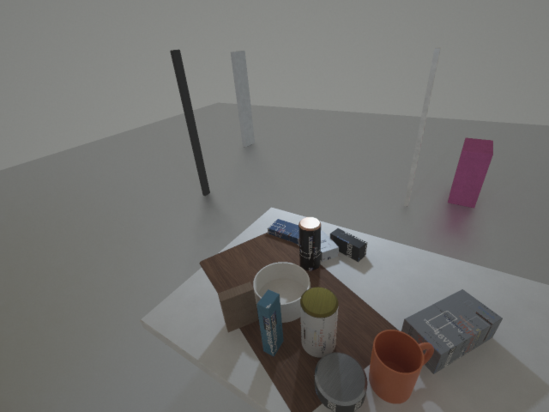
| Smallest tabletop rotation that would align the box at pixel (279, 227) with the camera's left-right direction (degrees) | 34 degrees |
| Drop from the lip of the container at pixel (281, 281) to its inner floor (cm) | 5.1 cm |
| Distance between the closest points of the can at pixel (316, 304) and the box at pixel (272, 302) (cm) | 3.5 cm |
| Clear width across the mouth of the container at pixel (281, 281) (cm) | 11.9 cm |
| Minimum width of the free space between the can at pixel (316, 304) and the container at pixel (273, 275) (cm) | 3.4 cm |
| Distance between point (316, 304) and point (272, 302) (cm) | 7.5 cm |
